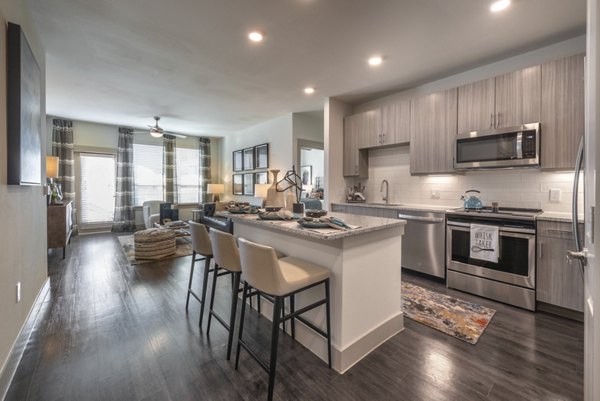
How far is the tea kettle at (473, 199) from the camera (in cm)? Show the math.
Endpoints: (460, 199), (481, 199)
True size ~ 24.1 cm
Size in the image = 481 - 460 = 21 px
Focal length ~ 250 px
Distance = focal length * true size / size in the image = 250 * 24.1 / 21 = 286.9 cm
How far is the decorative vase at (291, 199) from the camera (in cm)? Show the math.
Endpoints: (291, 189), (291, 212)
True size ~ 22.6 cm
Size in the image = 212 - 189 = 23 px
Distance = focal length * true size / size in the image = 250 * 22.6 / 23 = 245.7 cm
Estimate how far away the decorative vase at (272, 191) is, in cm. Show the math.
Endpoints: (274, 168), (274, 207)
True size ~ 35.4 cm
Size in the image = 207 - 168 = 39 px
Distance = focal length * true size / size in the image = 250 * 35.4 / 39 = 226.9 cm
